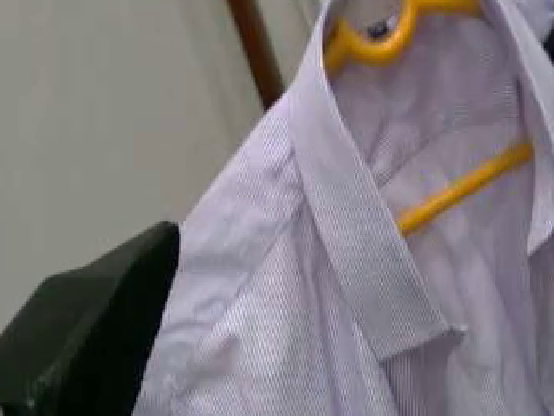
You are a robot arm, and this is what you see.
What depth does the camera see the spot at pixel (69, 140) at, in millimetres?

I'd estimate 701 mm.

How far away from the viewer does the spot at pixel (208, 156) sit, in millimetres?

That's 917 mm.

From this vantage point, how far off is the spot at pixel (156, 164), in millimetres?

It's 819 mm away.

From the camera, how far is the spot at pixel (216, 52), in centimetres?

97.4 cm or so.

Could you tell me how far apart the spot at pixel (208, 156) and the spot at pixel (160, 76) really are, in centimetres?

Looks like 12.7 cm.

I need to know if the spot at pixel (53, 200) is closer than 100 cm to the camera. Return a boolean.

true

